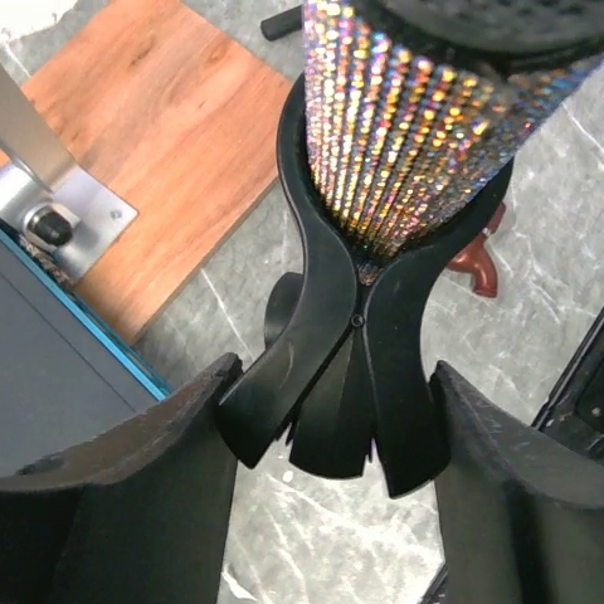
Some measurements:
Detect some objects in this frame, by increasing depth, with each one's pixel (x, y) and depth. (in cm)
- reddish-brown object: [475, 259], 43.8 cm
- black handle: [288, 22], 48.7 cm

